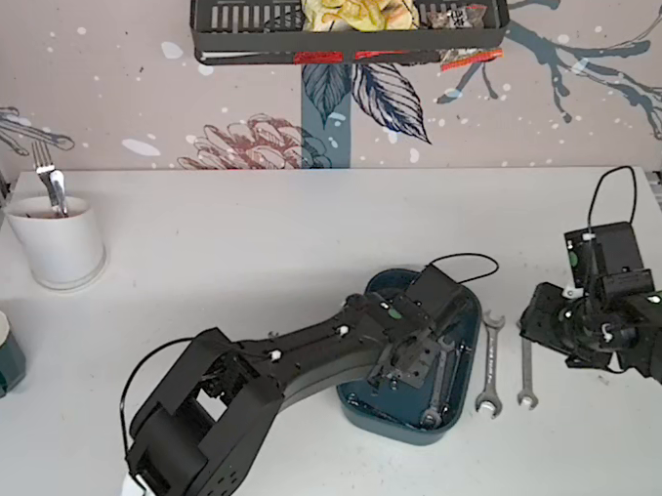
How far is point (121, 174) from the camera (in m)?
1.247
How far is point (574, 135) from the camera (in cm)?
123.1
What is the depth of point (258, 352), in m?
0.606
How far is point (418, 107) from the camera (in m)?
1.199
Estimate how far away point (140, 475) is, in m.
0.599
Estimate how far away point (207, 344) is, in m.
0.592
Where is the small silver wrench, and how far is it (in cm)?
(526, 394), 97.2 cm
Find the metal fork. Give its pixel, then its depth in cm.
(52, 176), 107.7 cm
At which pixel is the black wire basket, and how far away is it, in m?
(243, 11), 0.961 m
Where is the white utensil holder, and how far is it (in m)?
(64, 253), 1.029 m
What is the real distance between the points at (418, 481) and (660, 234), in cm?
61.2
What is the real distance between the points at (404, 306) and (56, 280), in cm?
57.5
